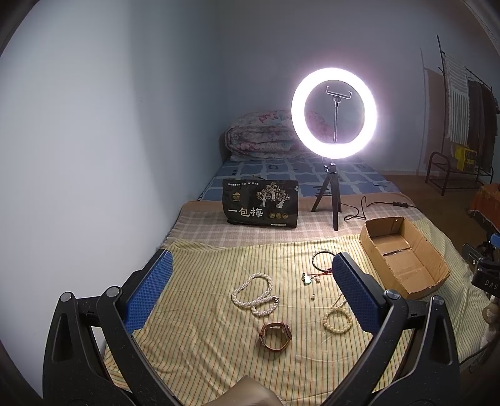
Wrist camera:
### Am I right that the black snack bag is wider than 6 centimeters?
Yes

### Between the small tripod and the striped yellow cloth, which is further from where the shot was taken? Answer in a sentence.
For the striped yellow cloth versus the small tripod, the deeper object is the small tripod.

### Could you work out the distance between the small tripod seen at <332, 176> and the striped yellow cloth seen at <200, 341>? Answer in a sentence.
The small tripod seen at <332, 176> and the striped yellow cloth seen at <200, 341> are 55.2 centimeters apart.

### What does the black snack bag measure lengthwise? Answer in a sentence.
At full length, the black snack bag measures close to 23.8 centimeters.

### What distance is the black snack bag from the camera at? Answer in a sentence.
The z-distance from the camera to the black snack bag is 59.6 centimeters.

